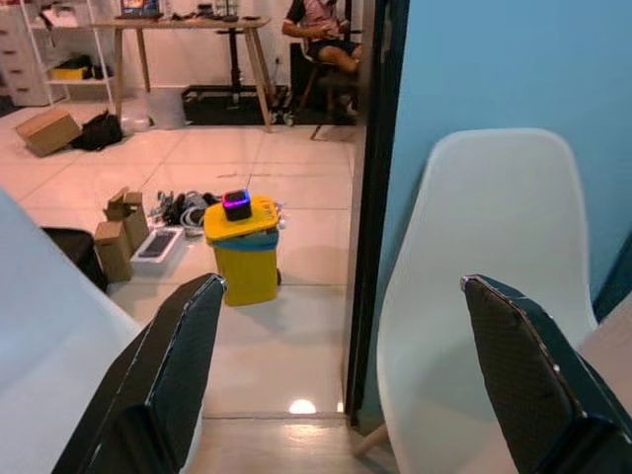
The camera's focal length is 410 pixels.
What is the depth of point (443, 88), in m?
0.54
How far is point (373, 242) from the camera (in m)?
0.67
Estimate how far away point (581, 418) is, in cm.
6.5
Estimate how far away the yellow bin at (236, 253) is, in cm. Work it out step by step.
Physical size ≈ 17.6 cm
Endpoints: (215, 258), (276, 245)
Apparent size = √((276 − 215)² + (258 − 245)²) = 62 px
Depth = focal length × physical size / apparent size = 410 × 17.6 / 62 = 116.4 cm
